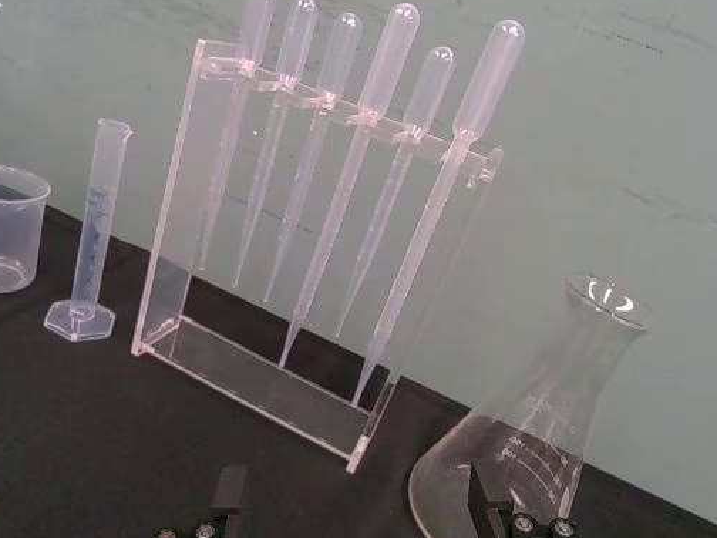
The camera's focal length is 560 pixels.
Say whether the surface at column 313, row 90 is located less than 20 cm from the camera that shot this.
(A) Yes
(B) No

(B)

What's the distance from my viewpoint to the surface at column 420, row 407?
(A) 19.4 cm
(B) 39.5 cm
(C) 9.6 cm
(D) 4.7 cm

(B)

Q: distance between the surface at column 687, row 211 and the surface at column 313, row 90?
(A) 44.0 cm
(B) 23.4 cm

(A)

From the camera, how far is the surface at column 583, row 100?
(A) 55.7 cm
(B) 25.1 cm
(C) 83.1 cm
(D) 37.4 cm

(A)

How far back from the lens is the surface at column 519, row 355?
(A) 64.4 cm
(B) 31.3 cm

(A)

